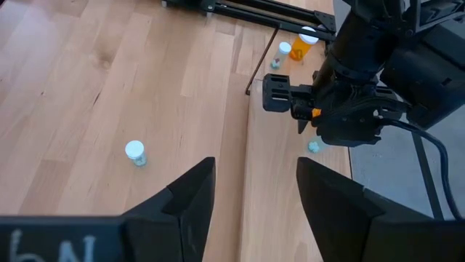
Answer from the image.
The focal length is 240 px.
The left/right displacement of the small bottle @ (285, 46) relative to the tool tip is 4.0 inches to the right.
Moving straight along its axis, the tool tip reaches the level of the white cap @ (134, 146) after 8.7 inches.
With respect to the fingers, the white cap @ (134, 146) is located on the left.
